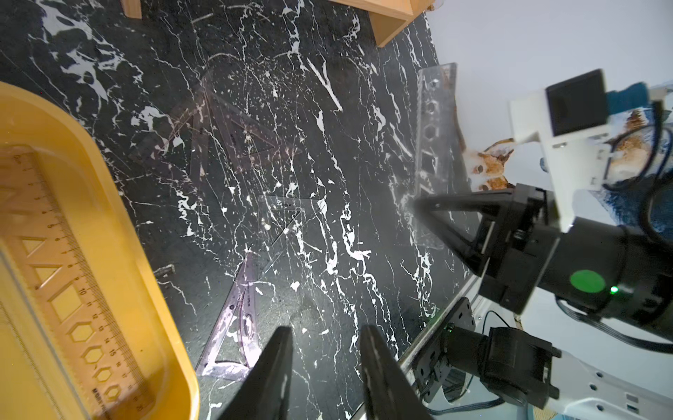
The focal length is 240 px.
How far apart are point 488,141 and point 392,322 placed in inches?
17.93

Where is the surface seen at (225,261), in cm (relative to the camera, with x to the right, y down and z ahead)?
(-10.4, 5.4, 23.7)

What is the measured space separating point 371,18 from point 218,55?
28.9 centimetres

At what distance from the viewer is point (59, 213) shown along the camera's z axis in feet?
0.566

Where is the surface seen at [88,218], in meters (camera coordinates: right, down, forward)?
(-0.186, 0.010, 0.181)

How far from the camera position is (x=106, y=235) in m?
0.186

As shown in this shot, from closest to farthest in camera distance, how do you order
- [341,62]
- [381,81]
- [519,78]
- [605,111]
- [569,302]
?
[605,111], [569,302], [341,62], [381,81], [519,78]

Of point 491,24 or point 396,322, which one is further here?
point 491,24

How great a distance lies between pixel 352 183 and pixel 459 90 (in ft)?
1.358

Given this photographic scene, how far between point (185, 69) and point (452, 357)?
1.779 ft

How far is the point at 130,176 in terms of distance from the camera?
0.202 metres

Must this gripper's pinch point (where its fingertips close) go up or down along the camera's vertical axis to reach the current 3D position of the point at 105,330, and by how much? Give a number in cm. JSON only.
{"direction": "down", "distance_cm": 4.0}

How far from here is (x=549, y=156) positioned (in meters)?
0.171

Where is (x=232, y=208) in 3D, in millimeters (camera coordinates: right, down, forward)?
(-100, 3, 247)

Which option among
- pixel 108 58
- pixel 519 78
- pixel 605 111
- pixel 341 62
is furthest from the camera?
pixel 519 78

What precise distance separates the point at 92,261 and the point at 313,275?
0.660ft

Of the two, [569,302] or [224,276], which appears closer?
[569,302]

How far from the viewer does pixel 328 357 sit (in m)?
0.293

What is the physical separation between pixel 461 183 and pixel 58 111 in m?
0.612

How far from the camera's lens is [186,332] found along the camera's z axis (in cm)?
21.2

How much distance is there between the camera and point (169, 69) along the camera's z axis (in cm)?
22.7

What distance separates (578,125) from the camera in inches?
6.14

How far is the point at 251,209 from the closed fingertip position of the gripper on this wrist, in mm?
189

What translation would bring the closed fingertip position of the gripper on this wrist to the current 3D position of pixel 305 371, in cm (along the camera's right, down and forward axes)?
(-2.7, 13.1, 17.8)

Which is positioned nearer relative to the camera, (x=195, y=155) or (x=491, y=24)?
(x=195, y=155)

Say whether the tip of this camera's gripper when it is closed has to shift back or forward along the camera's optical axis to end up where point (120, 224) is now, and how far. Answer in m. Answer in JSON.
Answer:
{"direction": "forward", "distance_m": 0.049}

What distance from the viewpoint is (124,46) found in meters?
0.209
